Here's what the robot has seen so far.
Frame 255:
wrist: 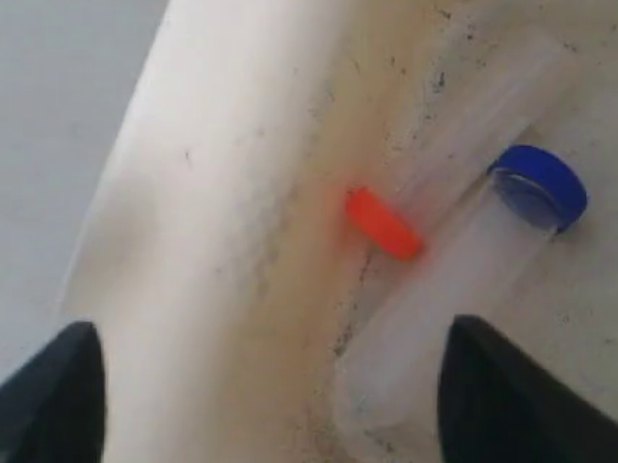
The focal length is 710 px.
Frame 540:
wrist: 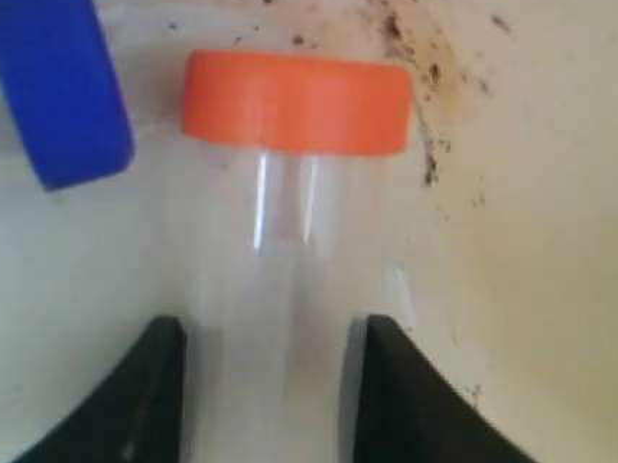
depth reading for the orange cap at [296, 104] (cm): 8.7
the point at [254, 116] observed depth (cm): 8.8
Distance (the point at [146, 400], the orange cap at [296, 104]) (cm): 4.1
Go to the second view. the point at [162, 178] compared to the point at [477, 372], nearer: point at [162, 178]
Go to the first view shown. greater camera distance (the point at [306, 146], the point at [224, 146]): point at [306, 146]
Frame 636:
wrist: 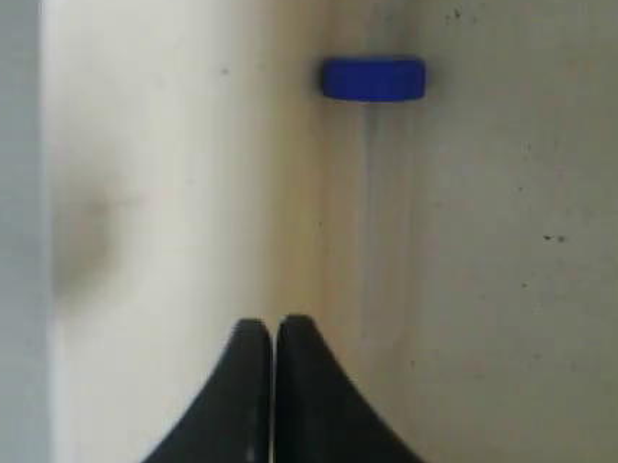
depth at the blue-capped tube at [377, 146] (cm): 26.0
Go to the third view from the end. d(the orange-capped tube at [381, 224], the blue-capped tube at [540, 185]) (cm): 6.3
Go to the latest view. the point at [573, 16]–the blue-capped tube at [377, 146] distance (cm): 7.7
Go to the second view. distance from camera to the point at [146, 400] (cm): 8.9
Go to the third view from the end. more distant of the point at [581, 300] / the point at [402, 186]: point at [402, 186]
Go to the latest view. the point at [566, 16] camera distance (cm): 22.7
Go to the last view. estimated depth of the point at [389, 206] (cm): 26.4
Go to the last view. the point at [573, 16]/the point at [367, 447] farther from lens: point at [573, 16]
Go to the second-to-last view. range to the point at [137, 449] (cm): 8.1
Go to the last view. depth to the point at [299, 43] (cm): 22.7
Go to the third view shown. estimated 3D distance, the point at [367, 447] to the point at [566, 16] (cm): 18.9
